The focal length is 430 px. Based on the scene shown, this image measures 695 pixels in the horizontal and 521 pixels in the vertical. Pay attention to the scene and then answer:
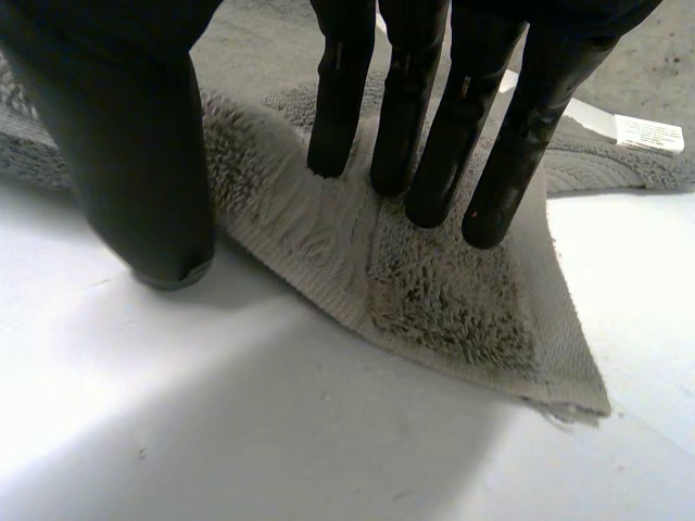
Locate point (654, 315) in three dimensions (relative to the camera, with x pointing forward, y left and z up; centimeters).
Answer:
(16.1, -11.8, -2.2)

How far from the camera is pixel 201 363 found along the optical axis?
0.09 metres

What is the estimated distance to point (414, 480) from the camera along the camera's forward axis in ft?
0.28

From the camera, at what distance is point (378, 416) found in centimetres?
9.4

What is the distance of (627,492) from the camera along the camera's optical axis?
0.317ft

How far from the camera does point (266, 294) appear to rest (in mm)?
110

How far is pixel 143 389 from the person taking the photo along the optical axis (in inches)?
3.35

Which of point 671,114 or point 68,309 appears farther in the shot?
point 671,114

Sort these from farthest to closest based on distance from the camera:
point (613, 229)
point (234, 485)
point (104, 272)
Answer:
1. point (613, 229)
2. point (104, 272)
3. point (234, 485)

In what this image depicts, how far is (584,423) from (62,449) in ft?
0.38

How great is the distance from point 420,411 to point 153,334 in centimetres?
6.3

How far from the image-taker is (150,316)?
0.10 m

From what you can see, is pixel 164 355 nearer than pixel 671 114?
Yes

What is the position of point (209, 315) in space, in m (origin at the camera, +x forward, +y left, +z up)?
(0.101, 0.032, -0.014)

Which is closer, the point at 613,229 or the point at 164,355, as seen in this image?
the point at 164,355

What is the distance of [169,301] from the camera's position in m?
0.10

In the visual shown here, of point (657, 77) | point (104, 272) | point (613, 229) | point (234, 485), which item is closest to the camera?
point (234, 485)

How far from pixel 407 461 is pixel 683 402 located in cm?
9.7

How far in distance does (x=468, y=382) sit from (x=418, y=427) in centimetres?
2.0

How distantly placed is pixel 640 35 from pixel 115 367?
2.137 feet

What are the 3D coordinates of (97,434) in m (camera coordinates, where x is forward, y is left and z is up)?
(0.077, 0.045, -0.032)

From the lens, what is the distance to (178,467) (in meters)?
0.08
